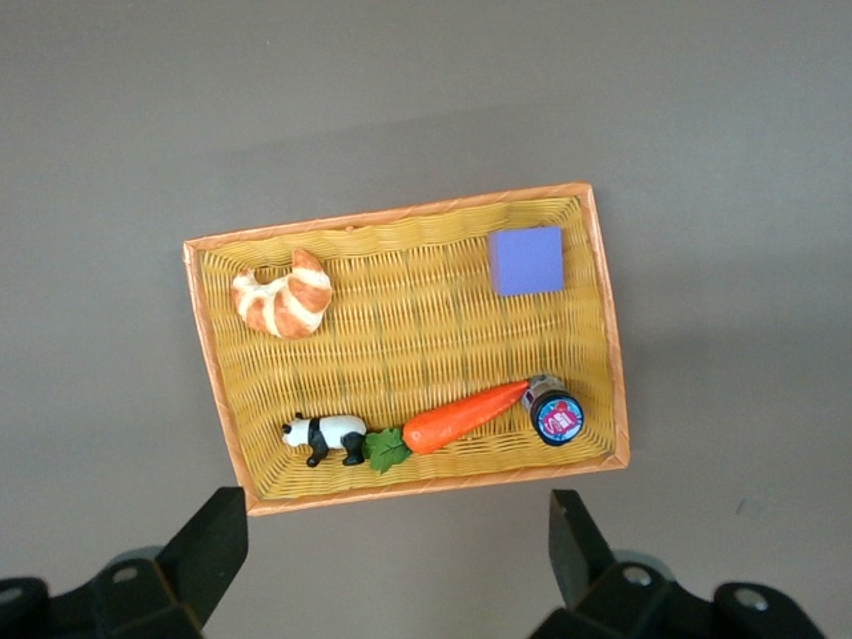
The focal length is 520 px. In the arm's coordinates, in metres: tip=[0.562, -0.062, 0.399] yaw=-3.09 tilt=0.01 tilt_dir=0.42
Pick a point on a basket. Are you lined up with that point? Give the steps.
Basket: at (416, 336)
Where the gripper would land: (425, 349)
Error right in the image: about -0.010 m
Error up in the image: about 0.015 m
Image right, in the arm's axes = (cos(yaw), sin(yaw)) = (cos(-3.09), sin(-3.09)) = (-0.999, -0.052)
Image up, in the arm's axes = (-sin(yaw), cos(yaw)) = (0.052, -0.999)
Move = error right * image right + error up * image up = -0.010 * (-0.999, -0.052) + 0.015 * (0.052, -0.999) = (0.011, -0.014) m
Target = tip + move = (0.562, -0.062) + (0.011, -0.014) = (0.573, -0.076) m
Length of the move = sqrt(0.011^2 + (-0.014)^2) = 0.018 m
Lined up (within 0.02 m)? 0.018 < 0.02, so yes
